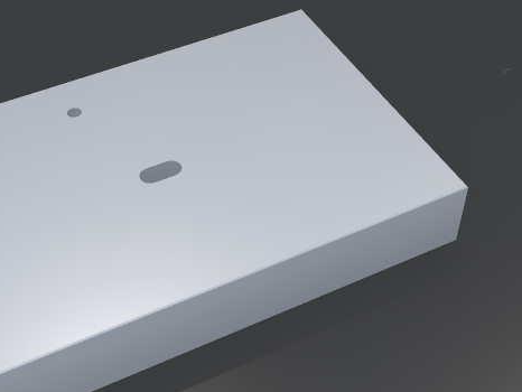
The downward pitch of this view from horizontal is 46 deg.
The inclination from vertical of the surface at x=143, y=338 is 0 deg.
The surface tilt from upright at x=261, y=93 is 90 deg.
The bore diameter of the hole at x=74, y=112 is 0.5 centimetres.
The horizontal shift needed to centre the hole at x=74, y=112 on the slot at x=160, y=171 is 4.4 centimetres.
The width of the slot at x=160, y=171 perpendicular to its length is 0.7 centimetres.
